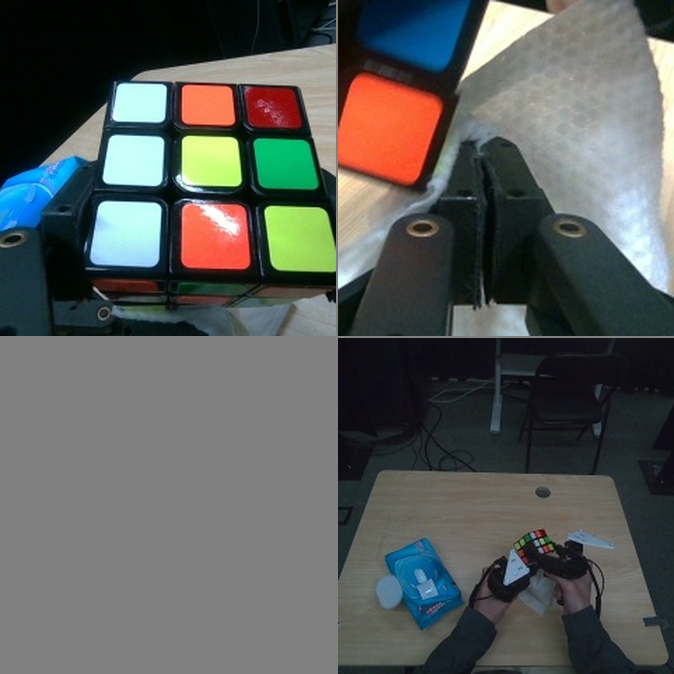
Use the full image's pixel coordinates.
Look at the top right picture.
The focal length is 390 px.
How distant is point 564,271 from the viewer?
76 millimetres

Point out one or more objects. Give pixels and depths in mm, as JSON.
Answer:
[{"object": "white wipe", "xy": [583, 120], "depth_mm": 118}]

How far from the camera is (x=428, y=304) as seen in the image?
64 millimetres

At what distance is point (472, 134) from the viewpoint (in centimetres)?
12.6

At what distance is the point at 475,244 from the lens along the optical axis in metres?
0.10

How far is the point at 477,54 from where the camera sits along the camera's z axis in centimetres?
33.3

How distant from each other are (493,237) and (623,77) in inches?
2.26

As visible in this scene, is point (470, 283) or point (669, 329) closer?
point (669, 329)

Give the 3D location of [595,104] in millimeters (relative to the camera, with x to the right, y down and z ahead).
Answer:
(25, -18, 116)

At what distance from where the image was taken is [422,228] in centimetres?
8.8

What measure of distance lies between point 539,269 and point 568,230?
11 millimetres

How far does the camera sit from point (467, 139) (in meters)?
0.12

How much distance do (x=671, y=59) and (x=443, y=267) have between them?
0.32 metres

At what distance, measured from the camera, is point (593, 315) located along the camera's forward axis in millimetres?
66

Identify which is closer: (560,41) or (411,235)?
(411,235)

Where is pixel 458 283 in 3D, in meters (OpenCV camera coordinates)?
(-0.012, 0.028, 0.094)

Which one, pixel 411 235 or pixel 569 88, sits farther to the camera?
pixel 569 88
